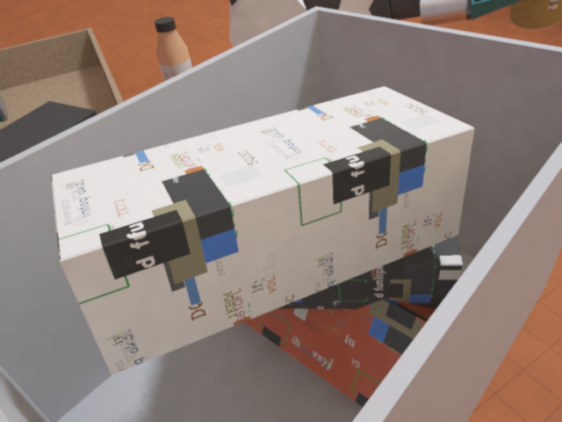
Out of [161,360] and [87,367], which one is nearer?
[87,367]

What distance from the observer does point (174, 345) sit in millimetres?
228

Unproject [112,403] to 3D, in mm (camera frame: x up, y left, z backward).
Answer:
(-160, 140, -391)

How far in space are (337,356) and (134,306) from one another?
7.85 inches

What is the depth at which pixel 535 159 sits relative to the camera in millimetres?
372

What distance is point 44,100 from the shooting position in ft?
2.835

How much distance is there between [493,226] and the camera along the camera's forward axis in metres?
0.434

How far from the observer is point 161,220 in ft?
0.647

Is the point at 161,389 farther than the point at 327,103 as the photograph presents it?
Yes

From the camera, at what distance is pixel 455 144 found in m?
0.244

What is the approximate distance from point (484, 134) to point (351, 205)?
8.46 inches

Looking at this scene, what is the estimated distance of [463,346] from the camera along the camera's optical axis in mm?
204

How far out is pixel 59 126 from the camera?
2.347ft

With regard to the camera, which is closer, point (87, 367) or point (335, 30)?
point (87, 367)

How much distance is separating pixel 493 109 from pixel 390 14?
0.310m

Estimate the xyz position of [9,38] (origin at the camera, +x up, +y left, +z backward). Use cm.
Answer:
(43.5, 68.5, -117.9)

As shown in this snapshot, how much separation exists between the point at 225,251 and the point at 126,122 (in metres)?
0.162

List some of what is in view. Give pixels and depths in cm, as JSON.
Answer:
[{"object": "box", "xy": [254, 217], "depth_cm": 21.1}]
